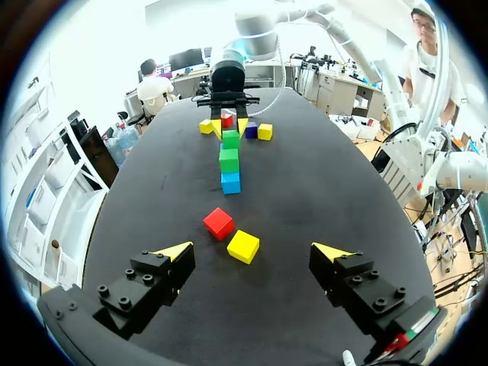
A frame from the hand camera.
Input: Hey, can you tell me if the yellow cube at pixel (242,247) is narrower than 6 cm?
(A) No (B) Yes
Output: (B) Yes
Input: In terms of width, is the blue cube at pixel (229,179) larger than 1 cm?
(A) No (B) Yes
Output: (B) Yes
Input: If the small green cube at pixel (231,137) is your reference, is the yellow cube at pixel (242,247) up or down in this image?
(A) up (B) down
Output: (B) down
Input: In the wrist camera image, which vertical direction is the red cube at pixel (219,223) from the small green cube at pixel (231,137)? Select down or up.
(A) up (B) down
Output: (B) down
